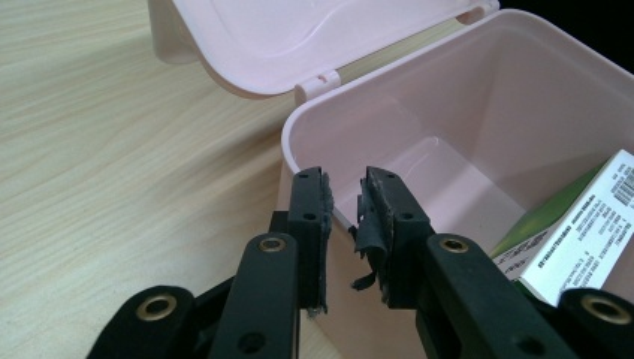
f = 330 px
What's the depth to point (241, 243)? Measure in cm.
22.6 centimetres
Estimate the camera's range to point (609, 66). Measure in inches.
7.9 inches
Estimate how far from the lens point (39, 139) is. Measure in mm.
240 millimetres
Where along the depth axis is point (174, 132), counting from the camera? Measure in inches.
10.5 inches
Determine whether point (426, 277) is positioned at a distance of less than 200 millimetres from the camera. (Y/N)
Y
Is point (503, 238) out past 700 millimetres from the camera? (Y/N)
N
